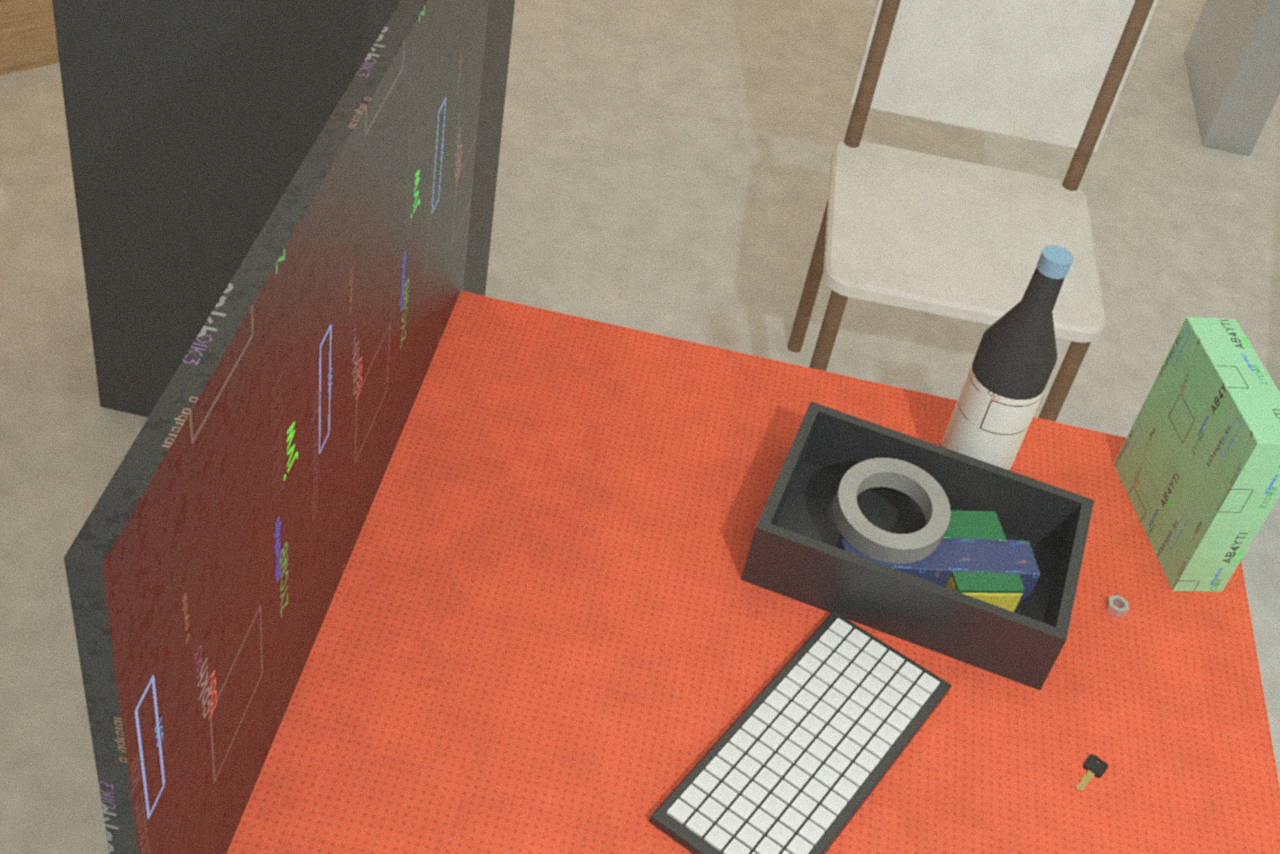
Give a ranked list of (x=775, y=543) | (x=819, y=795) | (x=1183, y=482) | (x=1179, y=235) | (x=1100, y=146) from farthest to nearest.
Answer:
(x=1100, y=146) → (x=1179, y=235) → (x=1183, y=482) → (x=775, y=543) → (x=819, y=795)

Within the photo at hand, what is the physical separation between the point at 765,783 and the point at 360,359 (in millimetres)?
497

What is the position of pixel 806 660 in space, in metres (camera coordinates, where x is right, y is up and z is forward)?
(0.153, -0.214, 1.434)

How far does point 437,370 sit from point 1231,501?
32.09 inches

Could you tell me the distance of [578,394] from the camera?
5.509 feet

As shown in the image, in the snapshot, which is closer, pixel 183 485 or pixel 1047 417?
pixel 183 485

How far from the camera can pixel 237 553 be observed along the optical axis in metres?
1.06

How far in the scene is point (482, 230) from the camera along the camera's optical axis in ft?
8.12

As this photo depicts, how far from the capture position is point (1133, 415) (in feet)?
9.77

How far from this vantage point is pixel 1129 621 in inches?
61.18

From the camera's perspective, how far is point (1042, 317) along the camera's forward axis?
4.921 feet

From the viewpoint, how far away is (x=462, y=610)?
56.67 inches

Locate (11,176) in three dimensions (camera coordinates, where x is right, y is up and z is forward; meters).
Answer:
(-1.208, 0.482, 3.006)

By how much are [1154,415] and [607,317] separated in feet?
4.80

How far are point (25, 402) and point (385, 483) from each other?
1.29 meters

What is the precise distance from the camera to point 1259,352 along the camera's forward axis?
3.19m

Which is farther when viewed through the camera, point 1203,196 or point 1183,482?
point 1203,196
